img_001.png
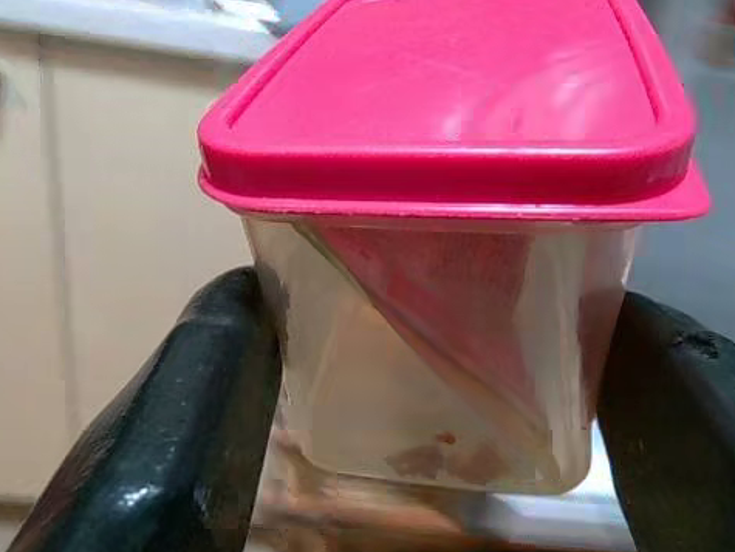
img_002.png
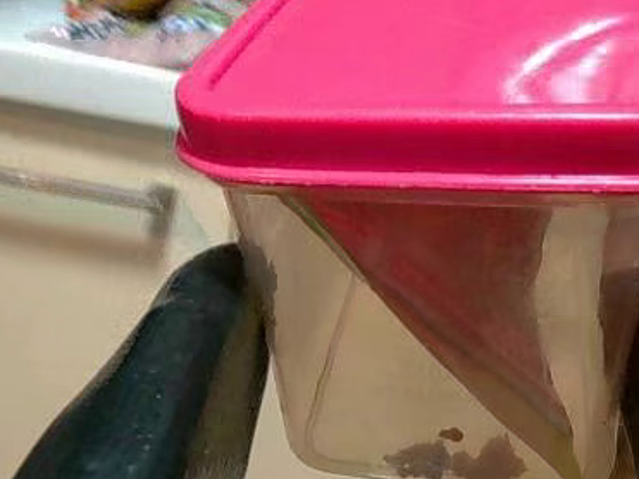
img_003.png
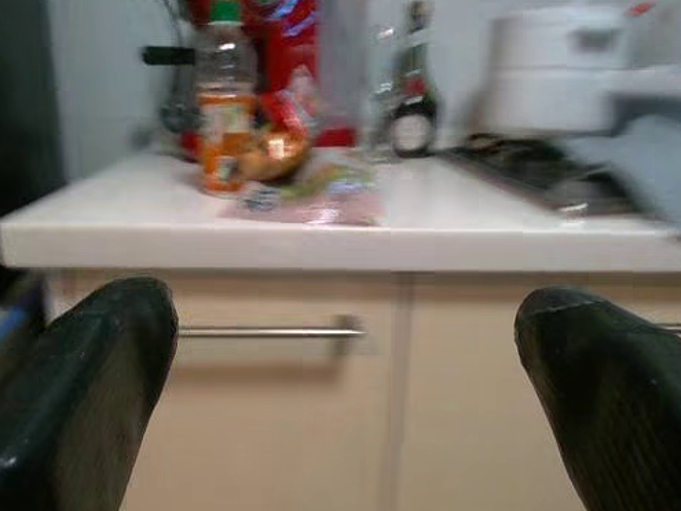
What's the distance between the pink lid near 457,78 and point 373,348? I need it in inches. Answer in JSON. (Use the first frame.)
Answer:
{"estimate_in": 1.7}
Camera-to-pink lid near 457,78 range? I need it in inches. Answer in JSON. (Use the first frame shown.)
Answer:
{"estimate_in": 3.8}
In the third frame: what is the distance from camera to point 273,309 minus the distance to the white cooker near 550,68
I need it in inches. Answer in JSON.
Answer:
{"estimate_in": -11.2}
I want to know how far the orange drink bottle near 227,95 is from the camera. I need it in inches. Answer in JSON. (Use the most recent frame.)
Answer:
{"estimate_in": 21.6}
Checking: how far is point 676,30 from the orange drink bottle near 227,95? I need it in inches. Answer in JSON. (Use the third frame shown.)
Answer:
{"estimate_in": 27.5}
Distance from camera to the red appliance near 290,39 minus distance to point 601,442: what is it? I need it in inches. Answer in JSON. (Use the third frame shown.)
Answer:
{"estimate_in": 25.4}
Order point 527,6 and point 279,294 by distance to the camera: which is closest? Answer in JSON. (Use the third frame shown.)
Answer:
{"estimate": "point 279,294"}
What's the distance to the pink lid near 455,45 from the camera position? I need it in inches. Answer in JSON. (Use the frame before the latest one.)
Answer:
{"estimate_in": 3.4}
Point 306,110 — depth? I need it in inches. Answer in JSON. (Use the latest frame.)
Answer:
{"estimate_in": 23.5}
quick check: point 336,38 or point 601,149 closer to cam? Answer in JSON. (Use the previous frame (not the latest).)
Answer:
{"estimate": "point 601,149"}
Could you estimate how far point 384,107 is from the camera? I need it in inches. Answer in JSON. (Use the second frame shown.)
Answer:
{"estimate_in": 2.7}
